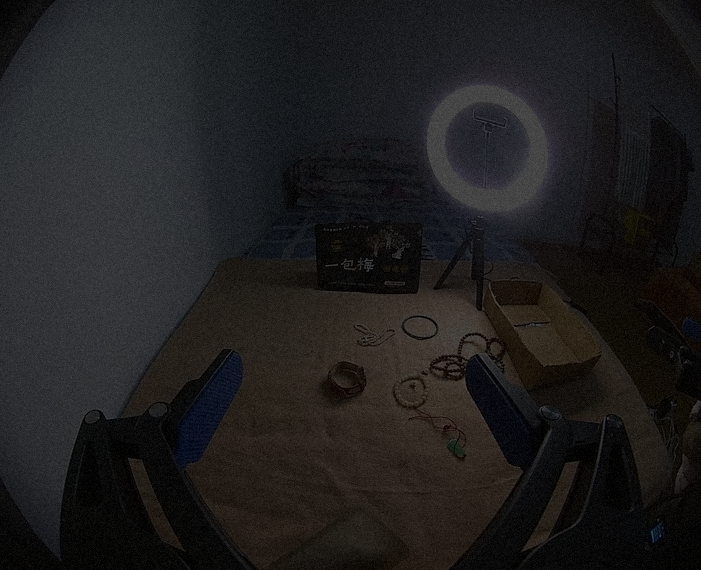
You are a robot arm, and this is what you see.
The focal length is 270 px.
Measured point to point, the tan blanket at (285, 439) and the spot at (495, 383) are 0.334 m apart.
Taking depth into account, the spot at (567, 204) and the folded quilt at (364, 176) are 1.774 m apart.
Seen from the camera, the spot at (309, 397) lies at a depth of 0.383 m.
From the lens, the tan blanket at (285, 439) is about 0.318 m away.
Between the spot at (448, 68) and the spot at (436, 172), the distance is 1.370 m.
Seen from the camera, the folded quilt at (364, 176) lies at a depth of 1.233 m.
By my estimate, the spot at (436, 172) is 0.497 m from the camera.
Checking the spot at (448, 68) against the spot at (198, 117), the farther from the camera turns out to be the spot at (448, 68).
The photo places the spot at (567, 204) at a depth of 1.643 m.
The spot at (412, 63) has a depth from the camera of 1.219 m.
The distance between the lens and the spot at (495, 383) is 0.082 m.
